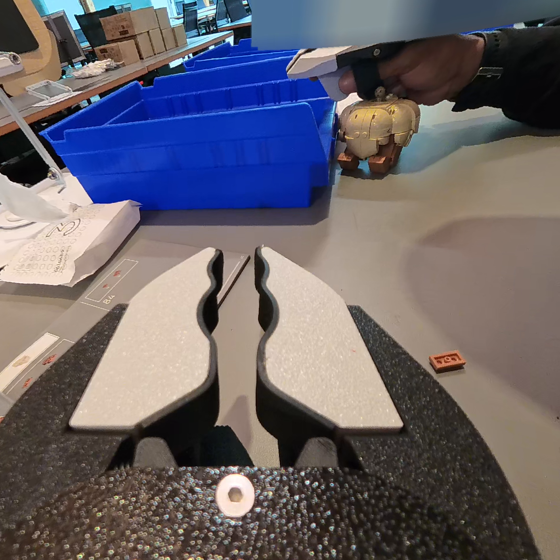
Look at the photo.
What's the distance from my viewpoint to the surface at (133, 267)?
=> about 284 mm
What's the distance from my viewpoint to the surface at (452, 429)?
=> about 67 mm
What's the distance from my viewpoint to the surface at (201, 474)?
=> about 50 mm
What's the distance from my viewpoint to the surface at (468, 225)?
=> about 287 mm
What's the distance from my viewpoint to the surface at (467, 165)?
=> about 362 mm
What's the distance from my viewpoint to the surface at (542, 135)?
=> about 393 mm
